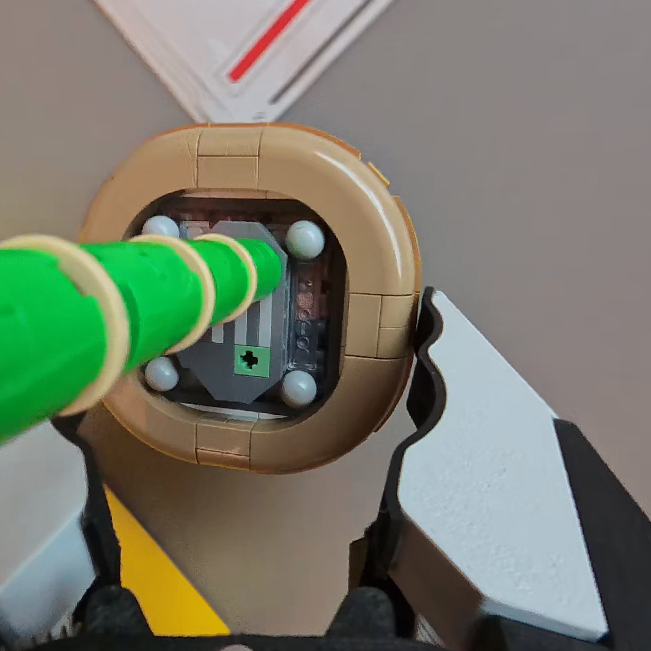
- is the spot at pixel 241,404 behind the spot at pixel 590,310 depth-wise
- no
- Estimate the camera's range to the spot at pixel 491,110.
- 163 millimetres.
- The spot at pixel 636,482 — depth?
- Maybe 182 millimetres.
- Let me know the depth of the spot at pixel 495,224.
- I'd estimate 170 millimetres.
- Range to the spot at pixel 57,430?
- About 78 millimetres from the camera.
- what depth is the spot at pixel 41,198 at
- It's roughly 183 millimetres from the lens.
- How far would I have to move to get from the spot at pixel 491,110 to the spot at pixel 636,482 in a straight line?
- Straight line: 131 millimetres.
